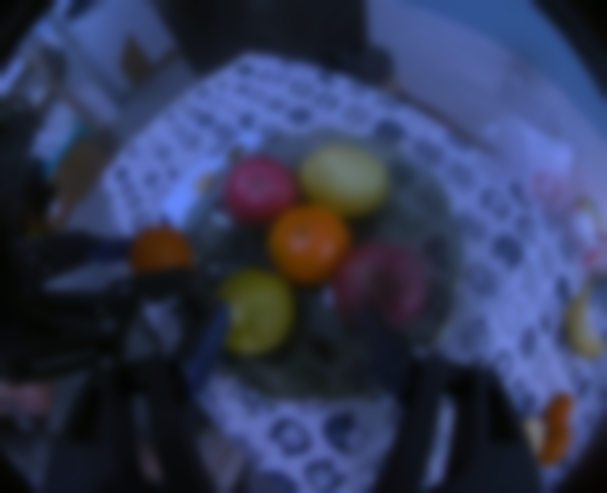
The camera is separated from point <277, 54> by 19.2 in.
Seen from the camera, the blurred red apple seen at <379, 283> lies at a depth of 5.5 in.
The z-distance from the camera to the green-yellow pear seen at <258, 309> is 6.2 in.
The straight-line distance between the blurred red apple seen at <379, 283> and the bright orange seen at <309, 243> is 2.3 in.
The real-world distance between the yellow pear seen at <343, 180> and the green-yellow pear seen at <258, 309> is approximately 4.6 in.
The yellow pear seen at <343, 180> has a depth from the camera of 7.1 in.
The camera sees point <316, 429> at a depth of 6.0 in.
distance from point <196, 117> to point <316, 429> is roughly 18.2 in
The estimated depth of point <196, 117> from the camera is 13.3 in.
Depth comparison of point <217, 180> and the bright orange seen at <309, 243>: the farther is point <217, 180>.
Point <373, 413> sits 5.7 in from the camera.
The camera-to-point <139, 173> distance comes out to 12.6 in.
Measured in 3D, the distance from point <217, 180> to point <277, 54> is 20.8 in.
